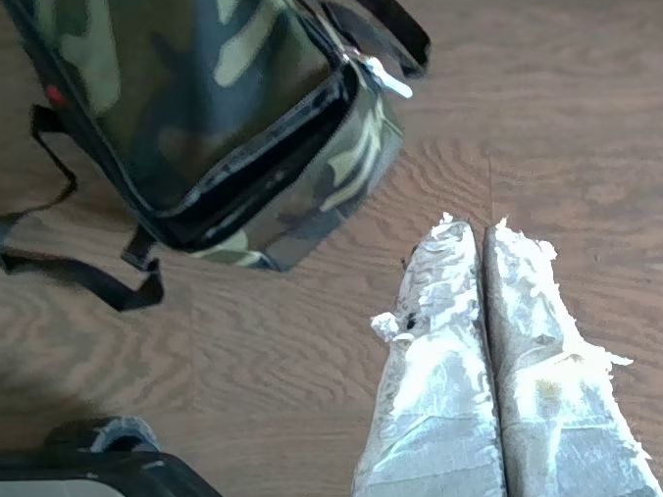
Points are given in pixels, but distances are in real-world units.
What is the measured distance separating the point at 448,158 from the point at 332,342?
208 millimetres

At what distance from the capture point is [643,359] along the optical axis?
535 mm

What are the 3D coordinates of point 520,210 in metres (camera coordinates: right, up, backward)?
(0.178, 0.036, -0.579)

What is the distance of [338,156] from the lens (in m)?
0.496

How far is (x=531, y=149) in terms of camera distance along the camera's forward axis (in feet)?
1.917

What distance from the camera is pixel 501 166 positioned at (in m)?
0.588

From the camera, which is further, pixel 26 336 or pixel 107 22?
pixel 26 336

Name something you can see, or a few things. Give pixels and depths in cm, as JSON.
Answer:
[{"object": "bag", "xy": [184, 74], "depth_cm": 48.6}]

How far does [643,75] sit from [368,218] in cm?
29.4

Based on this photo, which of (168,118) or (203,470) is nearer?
(168,118)

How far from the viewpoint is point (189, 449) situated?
62.2 cm

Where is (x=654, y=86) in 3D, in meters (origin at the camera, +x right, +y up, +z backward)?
(0.303, 0.153, -0.565)

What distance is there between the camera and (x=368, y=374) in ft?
1.939

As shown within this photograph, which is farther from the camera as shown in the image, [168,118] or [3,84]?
[3,84]

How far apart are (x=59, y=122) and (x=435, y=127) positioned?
0.327 m

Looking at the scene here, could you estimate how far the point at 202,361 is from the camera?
0.630 m

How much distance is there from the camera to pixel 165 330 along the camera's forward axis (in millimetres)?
642

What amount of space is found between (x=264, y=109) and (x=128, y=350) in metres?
0.307
